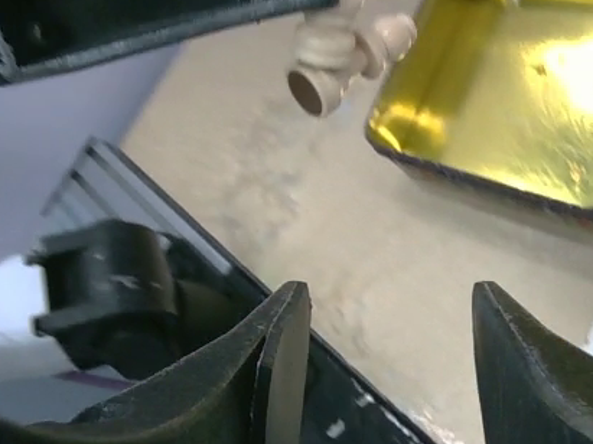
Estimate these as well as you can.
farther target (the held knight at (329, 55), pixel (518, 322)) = The held knight at (329, 55).
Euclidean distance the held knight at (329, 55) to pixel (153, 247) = 28.2 centimeters.
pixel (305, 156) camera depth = 51.3 centimeters.
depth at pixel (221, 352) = 10.2 centimeters.
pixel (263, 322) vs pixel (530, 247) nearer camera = Pixel (263, 322).
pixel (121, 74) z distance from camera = 67.4 centimeters.
